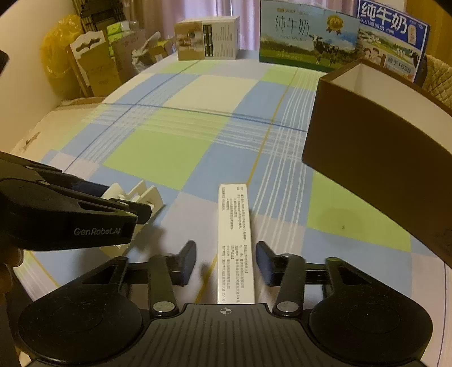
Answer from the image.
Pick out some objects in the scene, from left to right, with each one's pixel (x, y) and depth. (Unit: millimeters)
brown cardboard box: [102, 72], 932 mm
brown cardboard box: [123, 48], 891 mm
brown cardboard box: [156, 54], 933 mm
brown cardboard box: [167, 44], 909 mm
white and brown box: [218, 37], 485 mm
blue milk carton box: [315, 37], 414 mm

